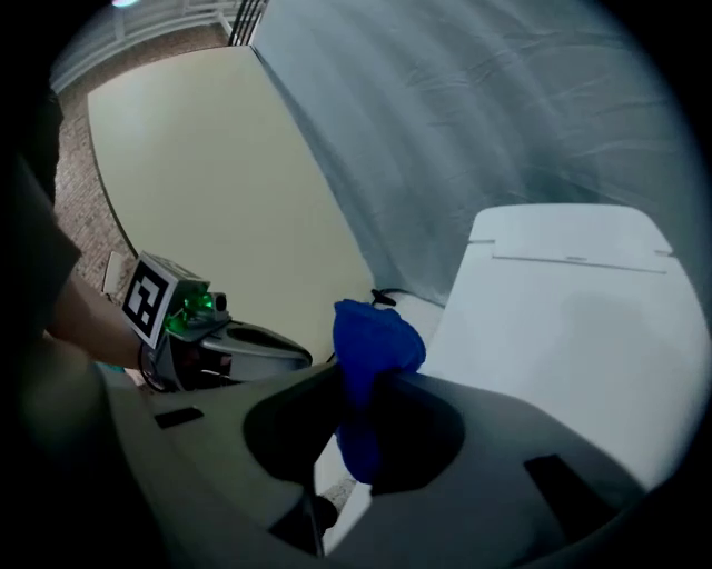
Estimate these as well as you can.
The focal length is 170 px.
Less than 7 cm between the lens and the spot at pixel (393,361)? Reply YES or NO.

NO

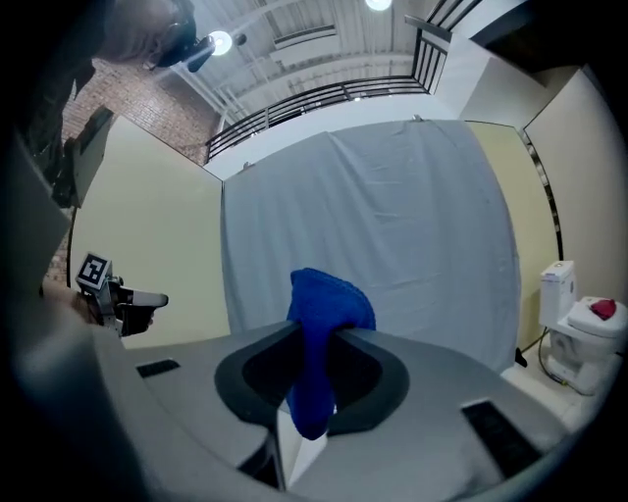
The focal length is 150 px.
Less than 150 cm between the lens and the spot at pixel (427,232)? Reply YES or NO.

YES

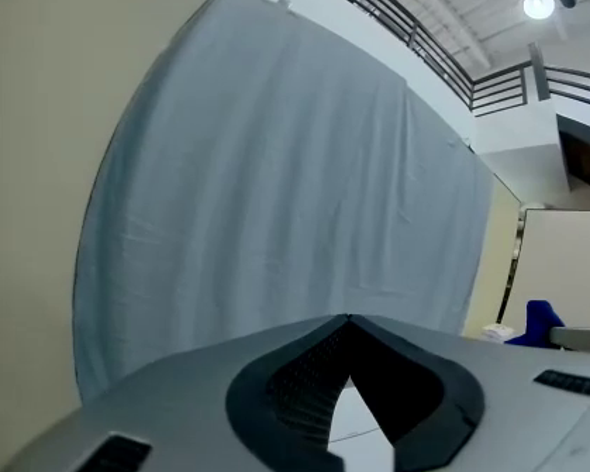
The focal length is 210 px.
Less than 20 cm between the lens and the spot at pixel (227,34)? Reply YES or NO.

NO

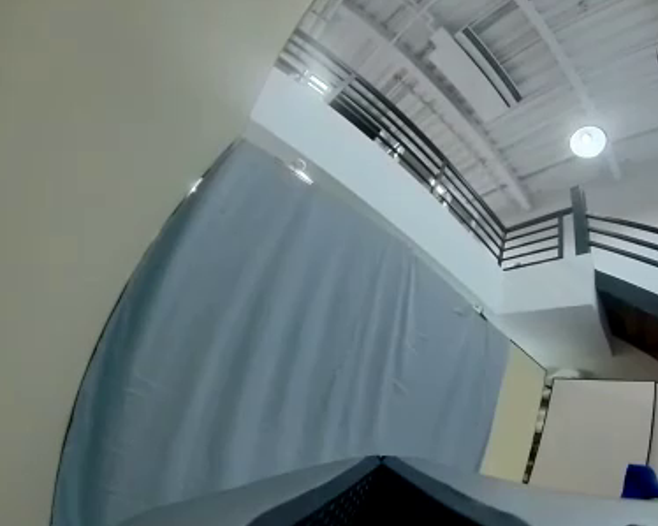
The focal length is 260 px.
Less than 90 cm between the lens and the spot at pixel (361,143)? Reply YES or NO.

NO

